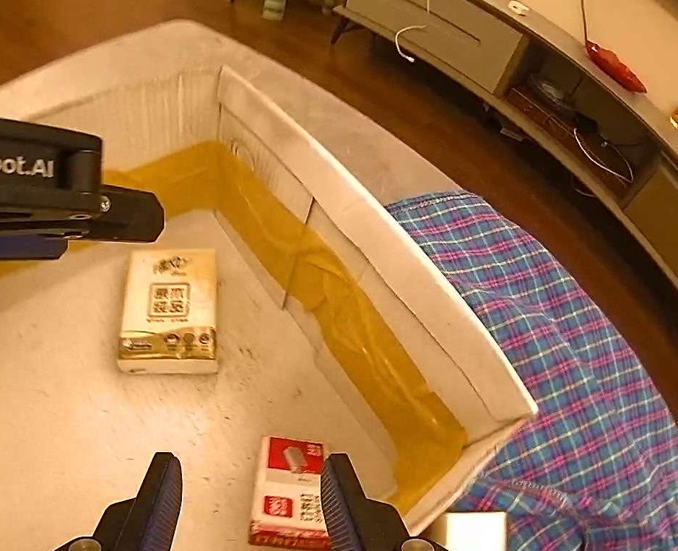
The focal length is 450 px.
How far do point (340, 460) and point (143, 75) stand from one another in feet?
1.472

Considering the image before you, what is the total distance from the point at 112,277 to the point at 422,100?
1.409 meters

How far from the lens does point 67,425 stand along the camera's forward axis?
197 mm

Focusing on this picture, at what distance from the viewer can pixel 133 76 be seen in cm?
40.3

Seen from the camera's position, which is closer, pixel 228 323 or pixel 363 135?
pixel 228 323

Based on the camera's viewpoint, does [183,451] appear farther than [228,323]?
No

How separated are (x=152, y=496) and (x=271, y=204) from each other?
17.5cm

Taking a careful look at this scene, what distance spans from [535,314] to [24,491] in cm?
35.0

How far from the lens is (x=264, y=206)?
0.238 metres

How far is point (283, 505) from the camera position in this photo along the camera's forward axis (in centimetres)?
18.3

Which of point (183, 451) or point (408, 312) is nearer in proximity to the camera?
point (408, 312)

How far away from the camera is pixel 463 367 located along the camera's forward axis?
0.535ft

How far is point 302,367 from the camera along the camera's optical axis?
0.836 ft

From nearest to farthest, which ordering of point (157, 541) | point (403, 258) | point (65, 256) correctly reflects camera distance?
1. point (157, 541)
2. point (403, 258)
3. point (65, 256)

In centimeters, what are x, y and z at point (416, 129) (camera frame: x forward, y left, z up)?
(133.1, -25.5, 45.7)

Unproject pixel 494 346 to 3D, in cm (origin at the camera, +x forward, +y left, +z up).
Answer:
(15.0, -5.6, -2.3)

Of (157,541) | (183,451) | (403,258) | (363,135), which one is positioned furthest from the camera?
(363,135)

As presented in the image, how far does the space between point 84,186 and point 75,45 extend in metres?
1.727

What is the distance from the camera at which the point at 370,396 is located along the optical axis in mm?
223

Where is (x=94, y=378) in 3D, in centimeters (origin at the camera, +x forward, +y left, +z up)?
(21.7, 13.6, -5.5)

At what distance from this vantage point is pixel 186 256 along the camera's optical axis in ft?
0.819

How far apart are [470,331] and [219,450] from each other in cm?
14.4

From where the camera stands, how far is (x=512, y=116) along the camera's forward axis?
4.087 ft
